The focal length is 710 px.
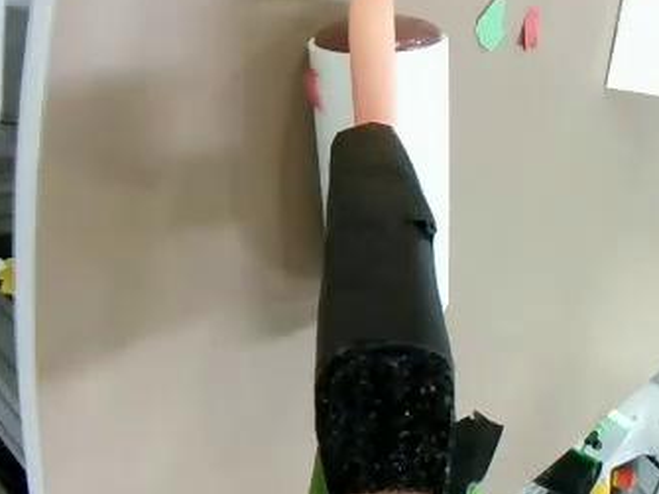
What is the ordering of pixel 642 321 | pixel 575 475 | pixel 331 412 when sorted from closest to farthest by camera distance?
pixel 331 412, pixel 642 321, pixel 575 475

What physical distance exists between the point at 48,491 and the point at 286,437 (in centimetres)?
11.3

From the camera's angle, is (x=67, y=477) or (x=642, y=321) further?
(x=642, y=321)

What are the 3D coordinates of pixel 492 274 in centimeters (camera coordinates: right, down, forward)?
(9.1, 1.5, 38.7)

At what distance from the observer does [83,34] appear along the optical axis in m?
0.173

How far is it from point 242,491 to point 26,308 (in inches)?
5.44

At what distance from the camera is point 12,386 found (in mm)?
467

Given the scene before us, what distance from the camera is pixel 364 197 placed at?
0.134m

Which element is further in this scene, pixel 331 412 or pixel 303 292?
pixel 303 292

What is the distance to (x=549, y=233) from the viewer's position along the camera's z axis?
1.389 ft

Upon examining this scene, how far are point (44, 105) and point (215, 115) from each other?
57mm

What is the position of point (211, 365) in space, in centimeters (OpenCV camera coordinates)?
(-4.3, 4.2, 24.9)

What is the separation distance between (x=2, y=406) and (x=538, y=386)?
15.64 inches

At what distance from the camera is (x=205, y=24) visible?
199 millimetres

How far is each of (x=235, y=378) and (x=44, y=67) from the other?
0.450 ft

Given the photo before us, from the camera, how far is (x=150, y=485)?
0.246 metres

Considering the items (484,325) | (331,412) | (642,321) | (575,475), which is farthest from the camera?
(575,475)

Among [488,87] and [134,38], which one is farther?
[488,87]

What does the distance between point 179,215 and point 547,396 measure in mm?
406

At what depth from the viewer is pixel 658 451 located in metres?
1.036

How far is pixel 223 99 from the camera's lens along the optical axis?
0.702 ft

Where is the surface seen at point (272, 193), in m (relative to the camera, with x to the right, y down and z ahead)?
(-0.020, -0.018, 0.243)

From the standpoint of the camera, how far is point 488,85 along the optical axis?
0.317m
